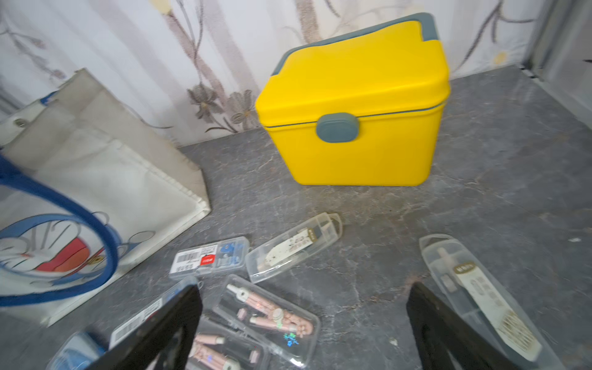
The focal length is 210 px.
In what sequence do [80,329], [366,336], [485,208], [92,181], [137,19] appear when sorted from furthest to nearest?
[137,19] > [80,329] > [92,181] > [485,208] > [366,336]

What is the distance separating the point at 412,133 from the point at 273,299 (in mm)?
243

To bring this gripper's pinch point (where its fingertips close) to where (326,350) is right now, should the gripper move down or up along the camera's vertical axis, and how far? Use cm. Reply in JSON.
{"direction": "down", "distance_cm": 11.4}

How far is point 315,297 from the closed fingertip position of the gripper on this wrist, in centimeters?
17.5

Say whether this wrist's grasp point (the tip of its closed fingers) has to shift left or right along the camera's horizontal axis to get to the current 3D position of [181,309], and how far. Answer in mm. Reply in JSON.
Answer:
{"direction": "left", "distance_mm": 49}

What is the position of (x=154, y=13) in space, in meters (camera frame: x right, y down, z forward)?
(-0.282, -0.300, 0.402)

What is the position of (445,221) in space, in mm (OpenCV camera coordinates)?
(176, 47, 252)

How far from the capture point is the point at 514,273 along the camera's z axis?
0.20 m

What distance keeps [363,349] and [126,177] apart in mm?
357

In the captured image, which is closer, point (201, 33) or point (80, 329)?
point (80, 329)

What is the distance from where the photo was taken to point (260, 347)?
9.31 inches

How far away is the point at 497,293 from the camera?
19.1 centimetres

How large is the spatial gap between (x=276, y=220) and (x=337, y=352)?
179mm

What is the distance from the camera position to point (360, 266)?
0.828 feet

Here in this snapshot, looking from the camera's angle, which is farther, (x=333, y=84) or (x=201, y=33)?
(x=201, y=33)

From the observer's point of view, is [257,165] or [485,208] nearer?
[485,208]

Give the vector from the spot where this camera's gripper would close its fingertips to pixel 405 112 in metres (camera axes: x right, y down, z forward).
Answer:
(0.103, -0.112, 0.109)

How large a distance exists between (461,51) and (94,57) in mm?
774

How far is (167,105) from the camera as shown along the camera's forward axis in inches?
21.14

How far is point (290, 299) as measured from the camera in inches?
10.14

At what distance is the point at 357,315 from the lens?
0.736 ft

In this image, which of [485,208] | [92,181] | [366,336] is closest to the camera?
[366,336]

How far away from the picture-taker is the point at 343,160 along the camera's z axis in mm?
276

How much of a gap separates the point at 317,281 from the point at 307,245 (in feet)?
0.14

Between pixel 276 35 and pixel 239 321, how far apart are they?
449 mm

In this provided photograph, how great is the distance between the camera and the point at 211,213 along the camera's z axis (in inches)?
15.58

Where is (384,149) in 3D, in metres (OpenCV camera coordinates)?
(0.100, -0.034, 0.247)
